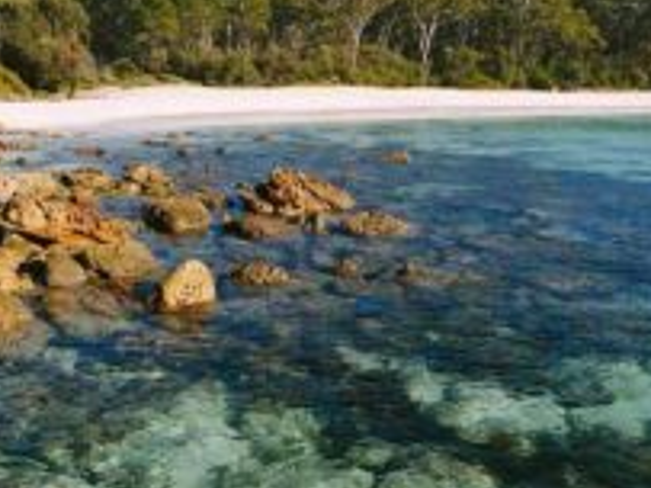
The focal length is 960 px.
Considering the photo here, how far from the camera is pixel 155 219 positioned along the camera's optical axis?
2339 cm

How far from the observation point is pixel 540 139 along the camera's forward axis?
57004 millimetres

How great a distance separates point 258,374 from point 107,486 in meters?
4.02

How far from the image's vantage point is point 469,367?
14.3 m

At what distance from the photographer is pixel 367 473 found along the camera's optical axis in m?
10.5

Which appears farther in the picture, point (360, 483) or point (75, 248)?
point (75, 248)

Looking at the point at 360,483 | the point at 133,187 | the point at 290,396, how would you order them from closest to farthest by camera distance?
the point at 360,483
the point at 290,396
the point at 133,187

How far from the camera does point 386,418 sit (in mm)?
12157

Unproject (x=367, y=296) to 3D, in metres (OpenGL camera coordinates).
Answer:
(0.67, -0.95, -17.80)

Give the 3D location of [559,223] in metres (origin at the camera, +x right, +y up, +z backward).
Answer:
(6.06, 0.57, -27.45)

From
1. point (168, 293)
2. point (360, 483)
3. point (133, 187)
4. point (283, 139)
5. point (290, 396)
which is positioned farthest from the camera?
point (283, 139)

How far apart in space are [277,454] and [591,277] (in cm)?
1156

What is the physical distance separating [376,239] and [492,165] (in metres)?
19.5

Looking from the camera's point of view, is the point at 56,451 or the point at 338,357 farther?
the point at 338,357

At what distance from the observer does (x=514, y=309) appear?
17.6m

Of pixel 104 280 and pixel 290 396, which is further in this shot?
pixel 104 280

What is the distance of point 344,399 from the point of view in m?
12.7

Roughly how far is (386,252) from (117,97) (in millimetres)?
57433

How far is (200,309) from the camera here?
16.2 m

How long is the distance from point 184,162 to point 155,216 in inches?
611

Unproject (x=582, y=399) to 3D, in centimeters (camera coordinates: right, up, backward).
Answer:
(321, -201, -1337)

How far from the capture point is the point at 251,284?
59.0 ft

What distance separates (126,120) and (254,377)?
51.2 meters
